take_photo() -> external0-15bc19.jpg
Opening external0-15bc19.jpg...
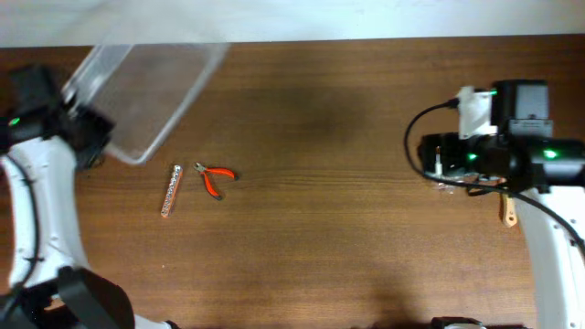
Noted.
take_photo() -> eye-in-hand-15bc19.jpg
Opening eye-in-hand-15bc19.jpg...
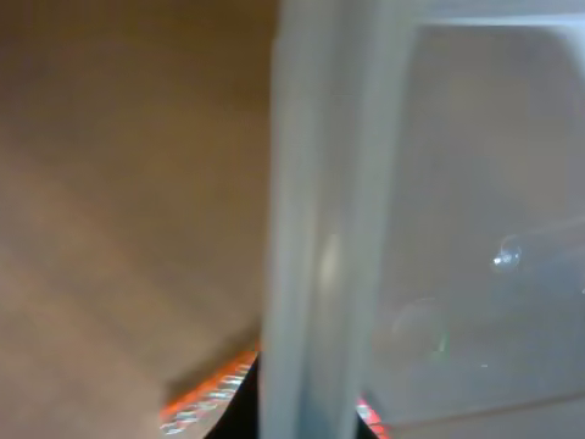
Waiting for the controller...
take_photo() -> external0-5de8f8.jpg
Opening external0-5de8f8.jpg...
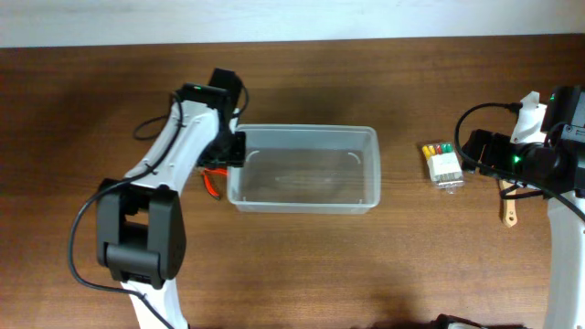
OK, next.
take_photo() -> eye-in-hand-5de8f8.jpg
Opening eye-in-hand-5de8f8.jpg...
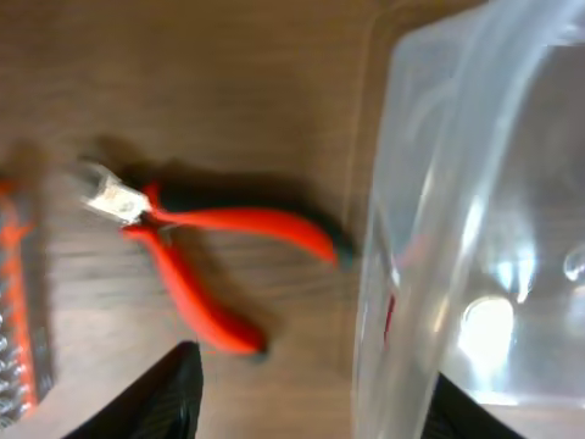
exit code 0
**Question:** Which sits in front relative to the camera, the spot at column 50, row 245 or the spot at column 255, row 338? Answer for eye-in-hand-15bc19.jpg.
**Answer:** The spot at column 50, row 245

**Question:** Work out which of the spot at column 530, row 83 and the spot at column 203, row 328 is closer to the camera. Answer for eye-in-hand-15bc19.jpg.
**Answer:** The spot at column 203, row 328

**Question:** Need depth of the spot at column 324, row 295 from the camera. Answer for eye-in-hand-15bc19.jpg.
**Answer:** 12.7 in

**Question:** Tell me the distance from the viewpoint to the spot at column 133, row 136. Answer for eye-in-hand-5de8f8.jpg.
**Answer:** 5.7 in

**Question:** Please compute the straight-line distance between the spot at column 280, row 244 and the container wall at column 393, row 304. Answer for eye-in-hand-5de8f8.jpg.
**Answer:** 2.2 in

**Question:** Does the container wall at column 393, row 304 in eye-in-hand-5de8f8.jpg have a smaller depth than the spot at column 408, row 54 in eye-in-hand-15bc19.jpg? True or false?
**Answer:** True

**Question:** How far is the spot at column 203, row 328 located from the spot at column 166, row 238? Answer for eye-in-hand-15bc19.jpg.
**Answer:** 2.8 in

